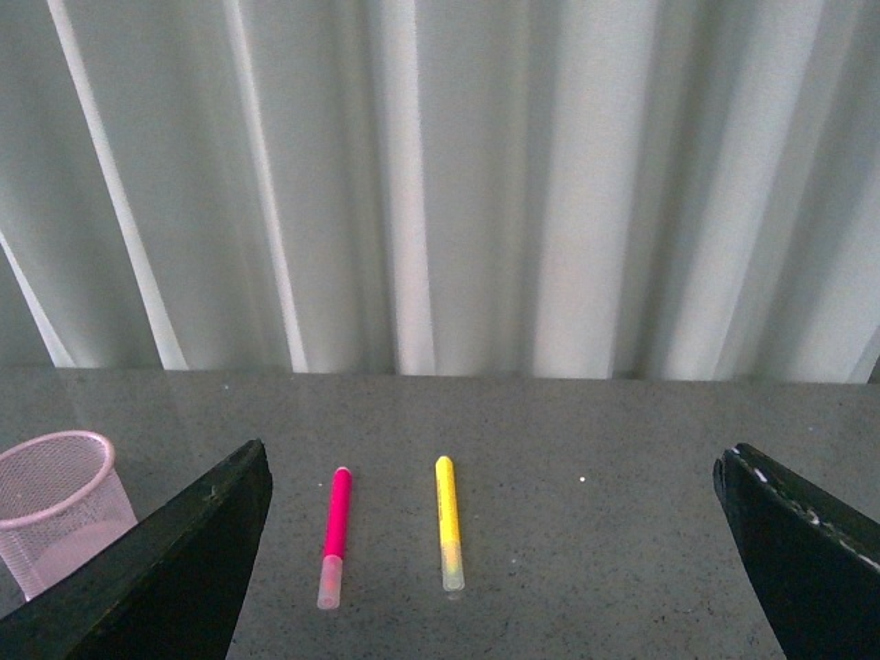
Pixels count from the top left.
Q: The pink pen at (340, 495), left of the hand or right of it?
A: Left.
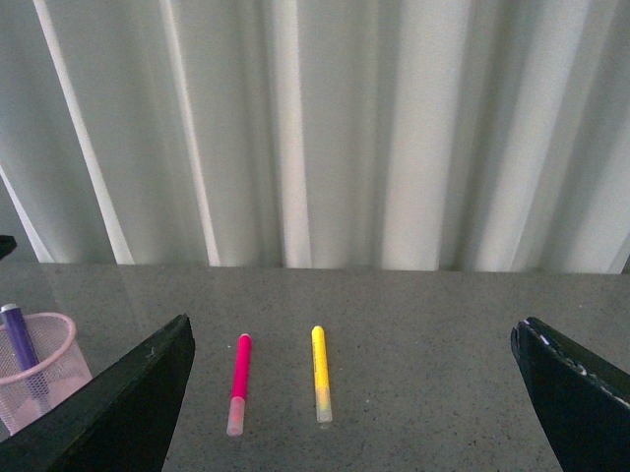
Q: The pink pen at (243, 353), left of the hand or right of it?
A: Left.
